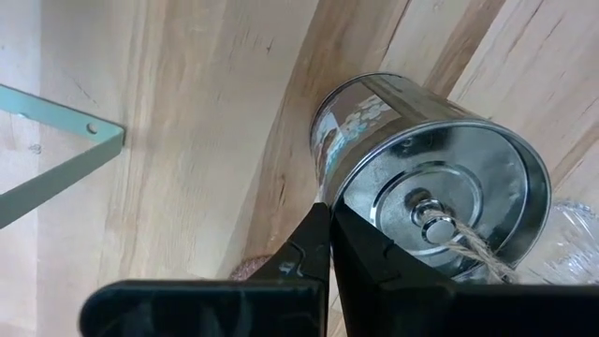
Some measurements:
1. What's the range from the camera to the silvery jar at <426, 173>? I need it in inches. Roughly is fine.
Around 4 inches.
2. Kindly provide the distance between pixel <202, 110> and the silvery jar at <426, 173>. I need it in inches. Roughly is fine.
I'd say 5 inches.
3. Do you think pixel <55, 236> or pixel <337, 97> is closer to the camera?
pixel <337, 97>
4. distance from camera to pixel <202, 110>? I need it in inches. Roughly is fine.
It's roughly 7 inches from the lens.
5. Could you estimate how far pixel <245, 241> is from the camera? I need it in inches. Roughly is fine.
The depth is 9 inches.
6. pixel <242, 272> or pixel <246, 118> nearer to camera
pixel <246, 118>
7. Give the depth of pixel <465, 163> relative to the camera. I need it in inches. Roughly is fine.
4 inches or so.
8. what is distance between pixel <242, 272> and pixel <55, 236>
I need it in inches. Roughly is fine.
It comes to 6 inches.
